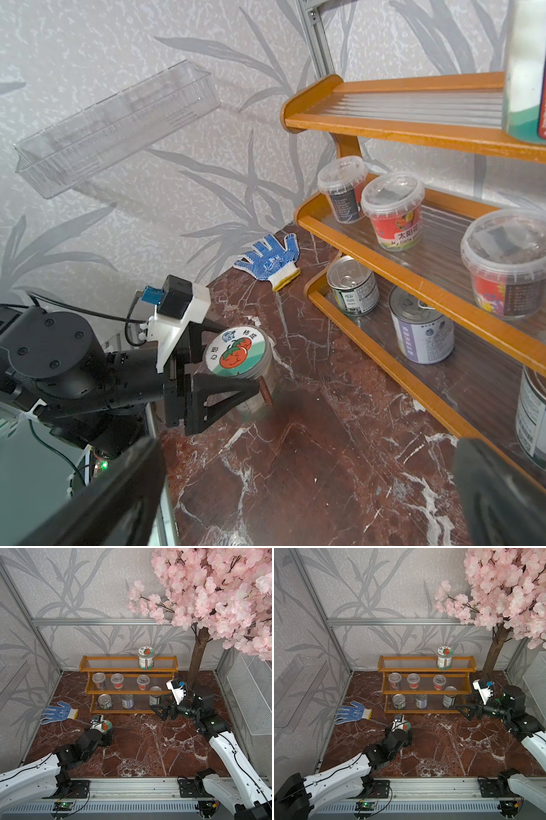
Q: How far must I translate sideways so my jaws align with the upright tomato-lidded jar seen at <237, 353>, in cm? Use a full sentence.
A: The side-to-side move that centers the gripper on the upright tomato-lidded jar seen at <237, 353> is 9.0 cm left.
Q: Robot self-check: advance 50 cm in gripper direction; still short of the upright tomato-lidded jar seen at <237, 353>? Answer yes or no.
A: No.
